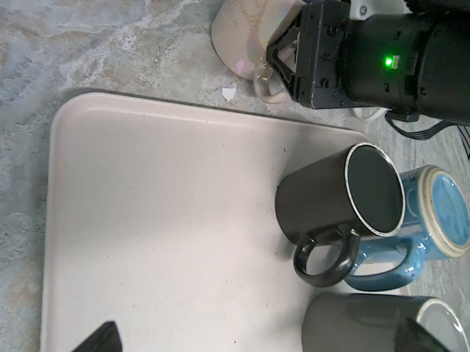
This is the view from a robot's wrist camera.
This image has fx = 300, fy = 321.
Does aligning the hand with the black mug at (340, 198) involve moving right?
yes
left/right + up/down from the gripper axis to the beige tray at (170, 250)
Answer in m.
left by 0.072 m / down by 0.085 m
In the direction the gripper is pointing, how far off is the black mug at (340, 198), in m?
0.147 m
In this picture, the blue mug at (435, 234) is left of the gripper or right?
right
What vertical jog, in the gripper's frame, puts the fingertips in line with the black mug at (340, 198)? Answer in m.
down by 0.051 m
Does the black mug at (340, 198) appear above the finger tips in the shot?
yes
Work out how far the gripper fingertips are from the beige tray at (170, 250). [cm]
16.8 cm
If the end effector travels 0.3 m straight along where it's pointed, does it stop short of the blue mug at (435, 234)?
no
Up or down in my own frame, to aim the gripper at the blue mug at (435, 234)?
down
